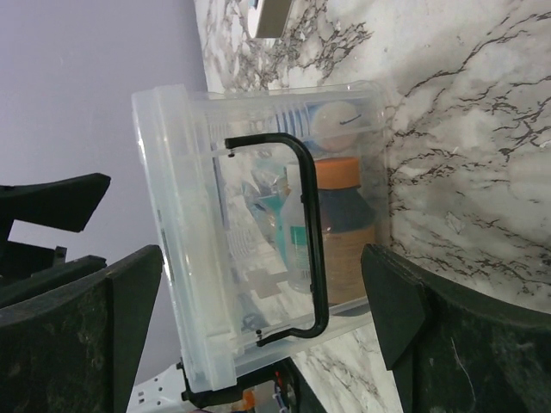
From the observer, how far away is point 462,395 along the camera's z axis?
74 millimetres

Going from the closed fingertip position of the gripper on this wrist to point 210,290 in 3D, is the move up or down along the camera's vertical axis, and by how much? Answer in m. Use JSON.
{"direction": "down", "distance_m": 0.023}

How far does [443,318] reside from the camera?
0.079 m

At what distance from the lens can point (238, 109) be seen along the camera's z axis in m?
0.162

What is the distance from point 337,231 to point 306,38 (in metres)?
0.162

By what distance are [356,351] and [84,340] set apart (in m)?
0.250

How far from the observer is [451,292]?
0.287 feet

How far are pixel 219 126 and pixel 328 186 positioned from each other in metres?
0.072

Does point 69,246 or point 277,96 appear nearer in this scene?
point 277,96

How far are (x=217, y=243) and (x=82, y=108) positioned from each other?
626 mm

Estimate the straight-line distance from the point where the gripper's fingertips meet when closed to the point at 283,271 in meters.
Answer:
0.052

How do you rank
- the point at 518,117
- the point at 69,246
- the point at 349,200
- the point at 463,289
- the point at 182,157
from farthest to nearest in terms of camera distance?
the point at 69,246 > the point at 349,200 > the point at 182,157 > the point at 518,117 > the point at 463,289

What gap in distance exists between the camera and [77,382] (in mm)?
83

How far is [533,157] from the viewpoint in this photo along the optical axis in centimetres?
12.3

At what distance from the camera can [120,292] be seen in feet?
0.351

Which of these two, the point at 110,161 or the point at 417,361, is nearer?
the point at 417,361

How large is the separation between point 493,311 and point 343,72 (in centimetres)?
19.2

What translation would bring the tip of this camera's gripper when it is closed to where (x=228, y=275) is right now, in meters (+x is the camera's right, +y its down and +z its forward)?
(-0.018, 0.016, 0.024)

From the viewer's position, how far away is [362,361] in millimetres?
283

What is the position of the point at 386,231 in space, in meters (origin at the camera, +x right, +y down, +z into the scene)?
(0.069, 0.014, 0.213)

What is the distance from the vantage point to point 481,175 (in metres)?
0.145

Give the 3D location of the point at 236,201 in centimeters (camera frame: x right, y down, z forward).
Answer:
(-2.1, -0.3, 17.6)

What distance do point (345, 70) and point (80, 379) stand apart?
0.710 ft

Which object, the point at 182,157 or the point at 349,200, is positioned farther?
the point at 349,200

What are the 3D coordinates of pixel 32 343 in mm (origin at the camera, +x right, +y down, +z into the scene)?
(-50, 28, 68)

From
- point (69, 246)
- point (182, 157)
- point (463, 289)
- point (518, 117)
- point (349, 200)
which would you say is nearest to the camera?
point (463, 289)

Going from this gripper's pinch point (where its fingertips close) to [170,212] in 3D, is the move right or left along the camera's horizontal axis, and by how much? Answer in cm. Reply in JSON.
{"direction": "left", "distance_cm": 4.3}
